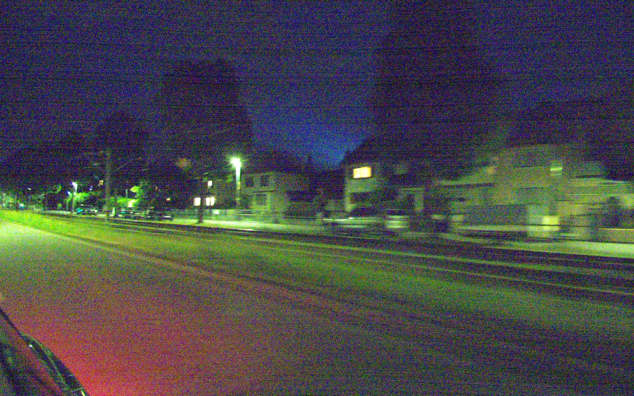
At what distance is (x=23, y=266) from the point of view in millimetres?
7660

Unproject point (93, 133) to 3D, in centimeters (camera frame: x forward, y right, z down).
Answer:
(3977, -2632, -745)

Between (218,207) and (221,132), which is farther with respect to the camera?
(218,207)

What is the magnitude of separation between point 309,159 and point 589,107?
187ft

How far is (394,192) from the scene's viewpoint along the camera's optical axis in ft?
95.4

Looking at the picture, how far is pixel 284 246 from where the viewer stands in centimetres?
1173

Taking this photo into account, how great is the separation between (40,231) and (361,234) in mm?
16626

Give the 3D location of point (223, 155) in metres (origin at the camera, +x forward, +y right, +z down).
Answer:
(25.37, -6.84, -3.07)

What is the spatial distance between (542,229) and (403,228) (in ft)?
16.4

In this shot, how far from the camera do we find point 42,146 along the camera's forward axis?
217ft

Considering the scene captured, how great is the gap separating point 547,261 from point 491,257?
1.29m

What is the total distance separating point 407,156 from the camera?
15116mm

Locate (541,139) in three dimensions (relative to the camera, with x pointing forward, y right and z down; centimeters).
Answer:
(2315, 1611, -390)

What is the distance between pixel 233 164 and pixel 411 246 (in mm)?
21034

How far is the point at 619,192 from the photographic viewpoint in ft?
68.6

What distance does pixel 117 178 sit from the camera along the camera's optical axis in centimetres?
3855

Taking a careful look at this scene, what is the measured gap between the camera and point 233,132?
1201 inches

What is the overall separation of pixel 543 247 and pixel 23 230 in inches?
985

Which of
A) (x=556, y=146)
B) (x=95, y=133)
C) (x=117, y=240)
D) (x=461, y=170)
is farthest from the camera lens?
(x=95, y=133)

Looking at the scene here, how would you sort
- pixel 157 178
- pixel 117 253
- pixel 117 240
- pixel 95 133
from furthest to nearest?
pixel 157 178 > pixel 95 133 > pixel 117 240 > pixel 117 253

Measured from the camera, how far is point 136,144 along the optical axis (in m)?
40.4

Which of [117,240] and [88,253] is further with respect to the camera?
[117,240]

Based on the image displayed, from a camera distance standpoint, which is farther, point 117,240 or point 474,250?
point 117,240
